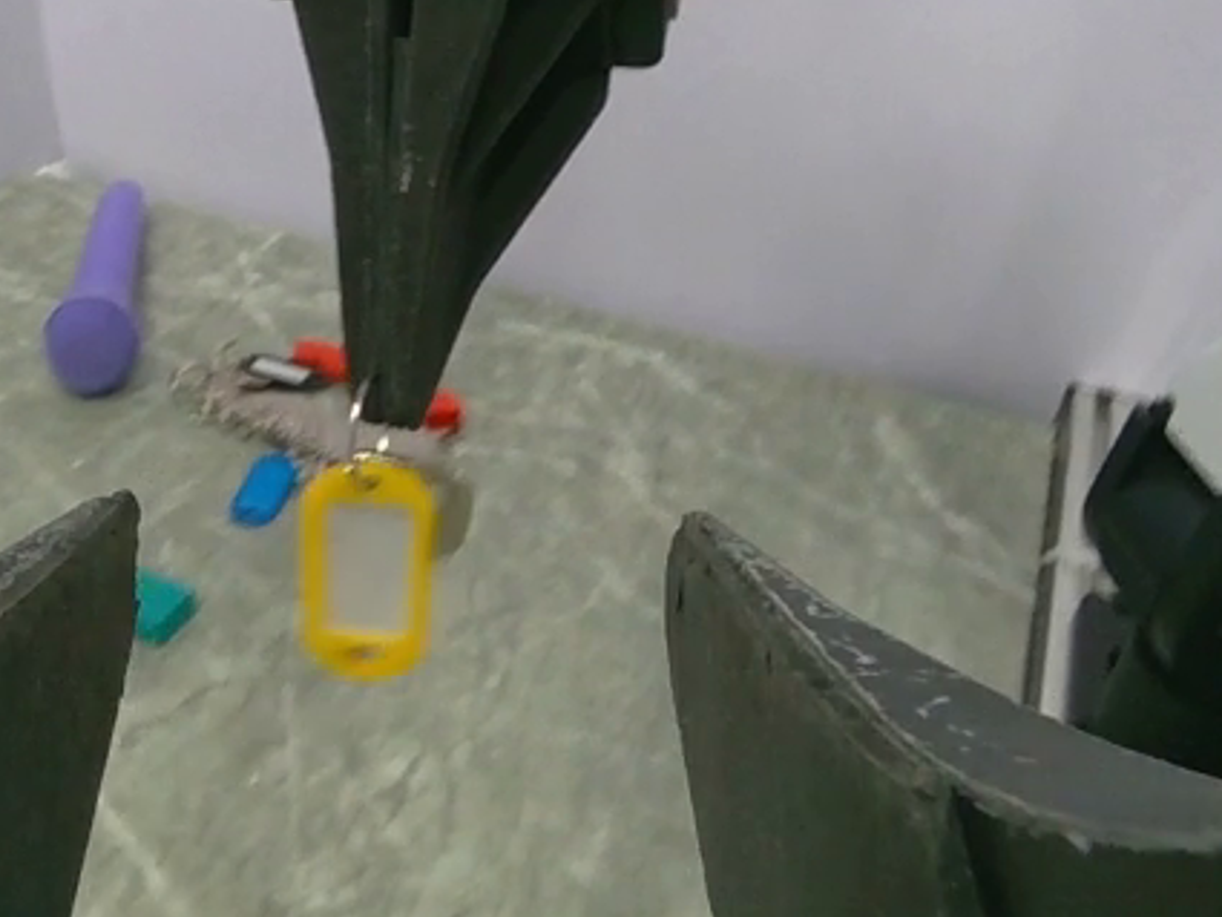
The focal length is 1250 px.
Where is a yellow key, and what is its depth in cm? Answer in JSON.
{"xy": [366, 498], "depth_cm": 19.7}
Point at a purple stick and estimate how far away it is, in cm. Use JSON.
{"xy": [93, 334], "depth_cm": 64.5}
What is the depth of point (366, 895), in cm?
41.3
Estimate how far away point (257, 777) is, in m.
0.452
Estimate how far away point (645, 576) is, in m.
0.552
